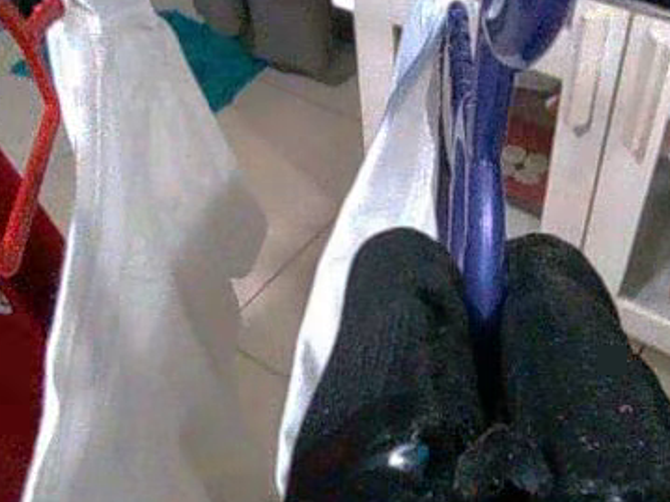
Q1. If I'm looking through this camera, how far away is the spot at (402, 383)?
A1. 65 millimeters

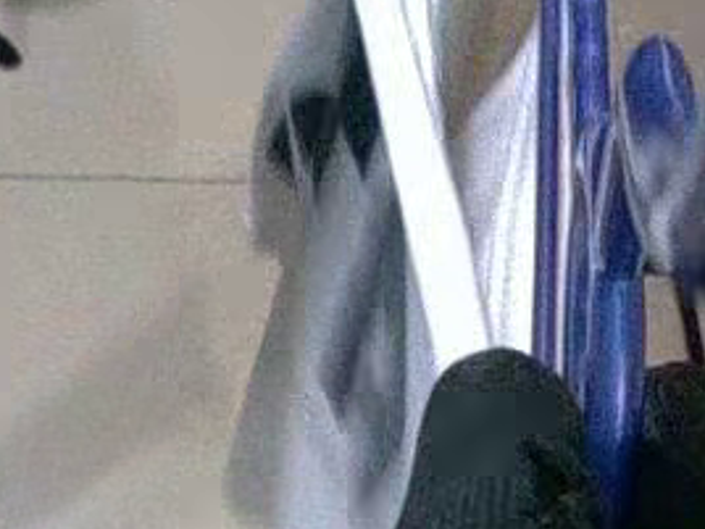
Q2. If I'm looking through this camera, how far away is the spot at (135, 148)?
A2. 984 millimeters

